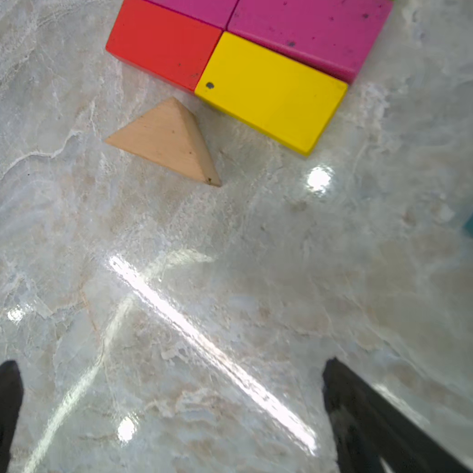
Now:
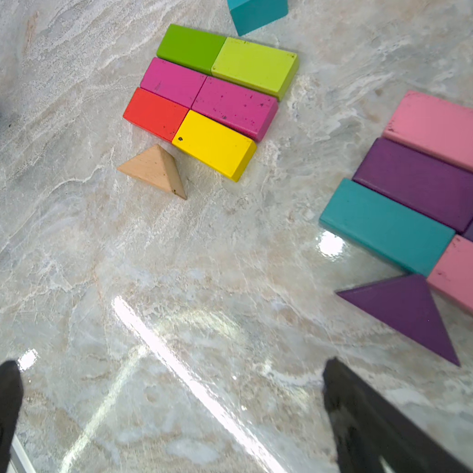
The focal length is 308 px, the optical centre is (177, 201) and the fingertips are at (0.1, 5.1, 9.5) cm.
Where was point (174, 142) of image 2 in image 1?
[198, 92]
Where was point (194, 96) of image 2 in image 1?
[231, 6]
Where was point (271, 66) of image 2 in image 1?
out of view
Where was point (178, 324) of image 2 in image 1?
[217, 375]
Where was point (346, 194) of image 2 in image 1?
out of view
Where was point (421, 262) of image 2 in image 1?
out of view
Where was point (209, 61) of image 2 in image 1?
out of view
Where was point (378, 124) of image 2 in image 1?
out of view
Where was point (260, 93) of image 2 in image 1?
out of view
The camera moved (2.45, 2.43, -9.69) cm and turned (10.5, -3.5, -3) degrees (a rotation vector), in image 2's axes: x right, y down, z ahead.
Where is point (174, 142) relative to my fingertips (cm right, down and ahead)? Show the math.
Match in image 1: (198, 92)
Lens distortion: small
Without the rotation = (198, 92) rotated by (-10.5, 3.5, 3) degrees = (220, 153)
Shift in x = 220 - 174 = 46 px
Pixels from centre = 220 - 177 = 43 px
Depth = (focal length * move right - pixels from centre * move ahead) / shift = (308 * 2.45 - 43 * (-9.69)) / 46 = (754.6 - (-416.67)) / 46 = 1171.27 / 46 = 25.5 cm
Right of the camera ≈ -0.2 cm
Down from the camera ≈ -4.5 cm
From the fingertips = (right, down, depth) - fingertips = (-0.2, -4.5, 25.5) - (0.1, 5.1, 9.5) = (-0.3, -9.6, 16.0) cm
Between the fingers? no
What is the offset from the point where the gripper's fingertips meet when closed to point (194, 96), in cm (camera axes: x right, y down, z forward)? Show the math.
Match in image 1: (231, 6)
Lens distortion: small
Without the rotation = (231, 6) rotated by (-10.5, 3.5, 3) degrees = (253, 79)
Shift in x = 253 - 194 = 59 px
Pixels from centre = 253 - 177 = 76 px
Depth = (focal length * move right - pixels from centre * move ahead) / shift = (308 * 2.45 - 76 * (-9.69)) / 59 = (754.6 - (-736.44)) / 59 = 1491.04 / 59 = 25.3 cm
Right of the camera ≈ 1.4 cm
Down from the camera ≈ -8.1 cm
From the fingertips = (right, down, depth) - fingertips = (1.4, -8.1, 25.3) - (0.1, 5.1, 9.5) = (1.3, -13.2, 15.8) cm
Between the fingers? no
